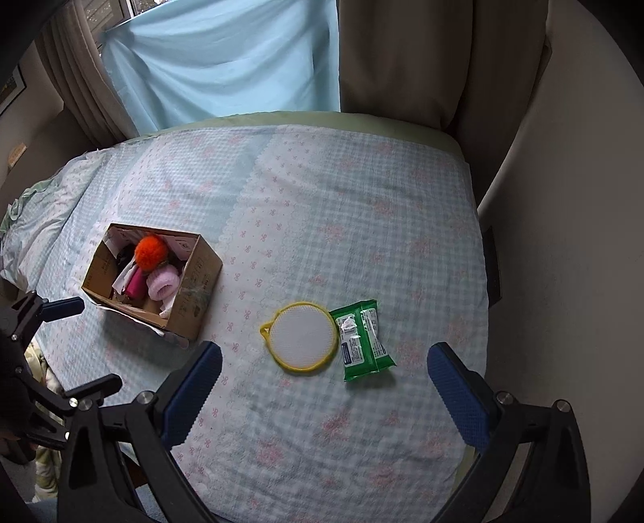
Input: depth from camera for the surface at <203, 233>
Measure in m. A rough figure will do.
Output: Estimated at 0.50 meters.
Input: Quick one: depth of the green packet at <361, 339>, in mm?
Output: Depth: 343 millimeters.
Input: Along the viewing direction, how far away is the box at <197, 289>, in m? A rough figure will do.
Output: Roughly 0.38 meters.
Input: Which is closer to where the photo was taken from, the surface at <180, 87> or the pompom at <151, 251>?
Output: The pompom at <151, 251> is in front.
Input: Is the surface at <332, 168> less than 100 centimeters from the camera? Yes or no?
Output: Yes.
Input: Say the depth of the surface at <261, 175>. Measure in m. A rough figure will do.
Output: Around 0.55 meters.
